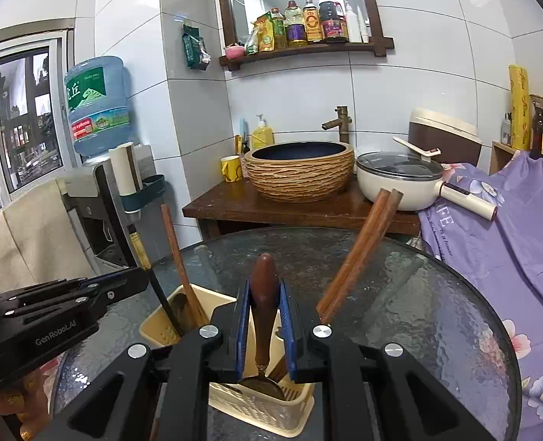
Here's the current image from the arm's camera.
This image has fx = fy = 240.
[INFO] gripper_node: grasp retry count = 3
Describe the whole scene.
A black gripper reaches toward a cream holder of long-handled utensils on a dark round table. Behind it are a round woven-sided basin with a tap and a white lidded pan, with bottles on a wall shelf above. A blue water jug stands to the left and a purple floral cloth hangs to the right.
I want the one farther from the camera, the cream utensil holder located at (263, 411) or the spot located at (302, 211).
spot located at (302, 211)
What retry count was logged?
3
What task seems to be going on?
Handling a utensil in a holder
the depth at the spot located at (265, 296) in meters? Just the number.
0.115
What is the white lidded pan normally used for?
Cooking food
